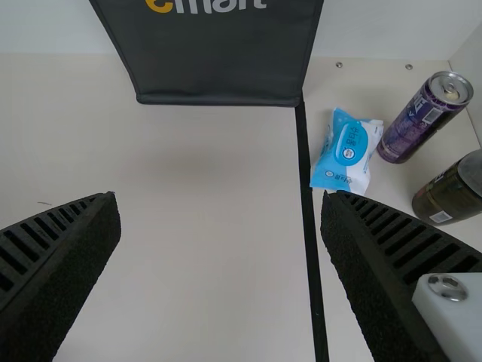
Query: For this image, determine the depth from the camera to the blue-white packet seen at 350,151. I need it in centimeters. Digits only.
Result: 44.2
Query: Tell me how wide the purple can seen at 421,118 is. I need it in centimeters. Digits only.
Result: 5.3
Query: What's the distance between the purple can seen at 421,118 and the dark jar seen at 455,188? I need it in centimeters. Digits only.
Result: 10.1
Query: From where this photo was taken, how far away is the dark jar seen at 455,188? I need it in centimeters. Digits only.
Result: 37.5
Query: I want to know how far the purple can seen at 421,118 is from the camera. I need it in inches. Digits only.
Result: 15.7
